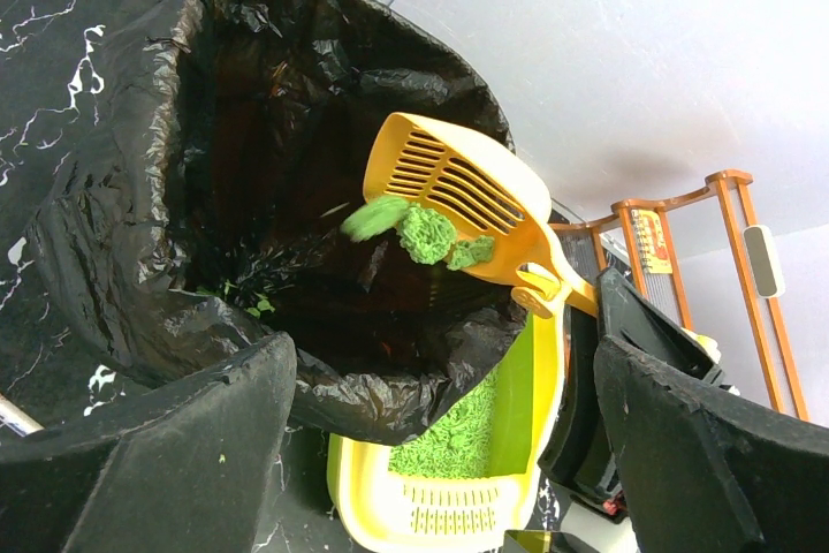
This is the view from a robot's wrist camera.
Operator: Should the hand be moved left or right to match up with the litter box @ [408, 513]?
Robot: Left.
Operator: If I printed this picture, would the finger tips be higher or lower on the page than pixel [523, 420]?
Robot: Higher.
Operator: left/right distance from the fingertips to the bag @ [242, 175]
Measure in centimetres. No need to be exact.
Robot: 18 cm left.
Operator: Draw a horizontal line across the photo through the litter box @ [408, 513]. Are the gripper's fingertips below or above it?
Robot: Above.
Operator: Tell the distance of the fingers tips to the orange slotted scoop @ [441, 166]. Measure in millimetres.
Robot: Roughly 147 mm.
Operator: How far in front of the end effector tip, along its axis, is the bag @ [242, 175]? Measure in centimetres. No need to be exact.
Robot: Roughly 26 cm.
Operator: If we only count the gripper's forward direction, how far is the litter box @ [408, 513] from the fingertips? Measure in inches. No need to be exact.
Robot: Roughly 2 in.
